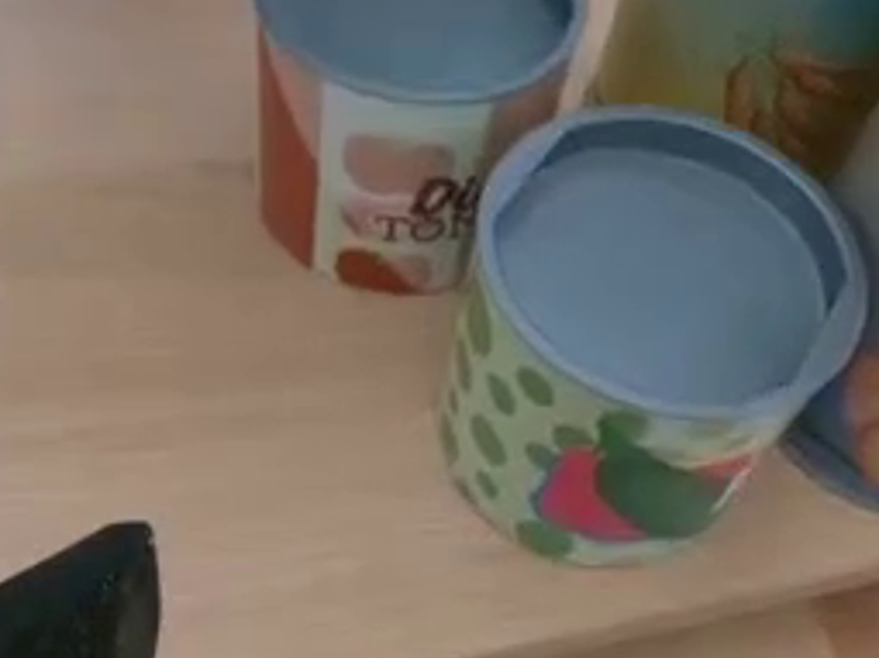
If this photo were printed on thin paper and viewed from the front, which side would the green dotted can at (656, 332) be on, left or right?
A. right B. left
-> A.
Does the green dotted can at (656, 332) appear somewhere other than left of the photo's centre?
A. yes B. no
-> A.
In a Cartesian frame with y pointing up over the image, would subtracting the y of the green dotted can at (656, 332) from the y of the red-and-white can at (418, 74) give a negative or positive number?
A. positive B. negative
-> A.
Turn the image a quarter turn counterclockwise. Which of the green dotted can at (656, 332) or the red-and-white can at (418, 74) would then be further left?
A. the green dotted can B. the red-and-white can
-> B.
